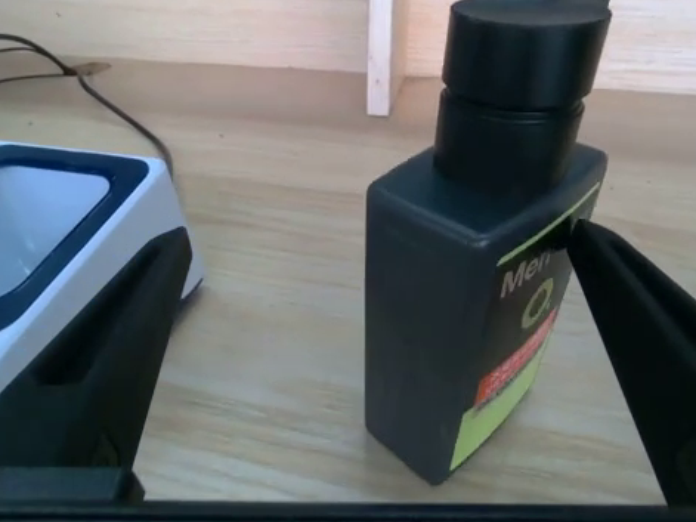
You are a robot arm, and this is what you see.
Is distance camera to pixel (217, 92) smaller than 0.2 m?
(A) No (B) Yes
A
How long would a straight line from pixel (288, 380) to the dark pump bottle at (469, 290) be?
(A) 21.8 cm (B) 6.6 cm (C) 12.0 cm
C
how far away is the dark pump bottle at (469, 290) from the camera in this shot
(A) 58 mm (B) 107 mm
B
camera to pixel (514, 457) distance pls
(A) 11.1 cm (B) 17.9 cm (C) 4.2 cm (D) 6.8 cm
B
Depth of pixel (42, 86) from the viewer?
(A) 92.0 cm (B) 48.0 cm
B
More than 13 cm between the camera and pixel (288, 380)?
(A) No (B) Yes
B
